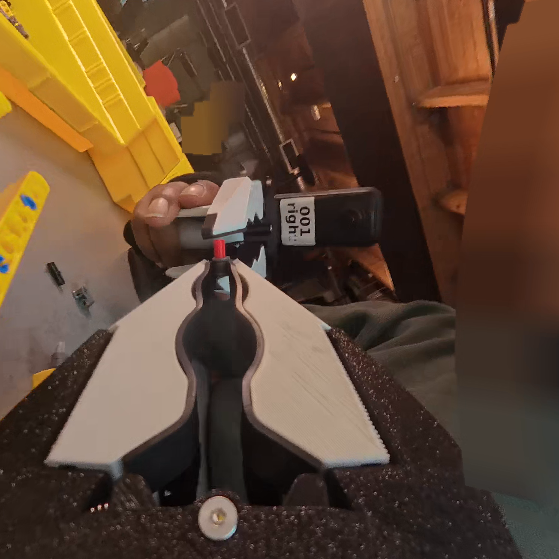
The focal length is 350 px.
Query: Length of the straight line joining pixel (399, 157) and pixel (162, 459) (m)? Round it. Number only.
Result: 4.73
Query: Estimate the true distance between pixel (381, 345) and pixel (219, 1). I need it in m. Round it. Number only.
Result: 5.58
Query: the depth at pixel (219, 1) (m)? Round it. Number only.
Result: 4.57
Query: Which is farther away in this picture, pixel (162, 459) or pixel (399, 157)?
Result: pixel (399, 157)
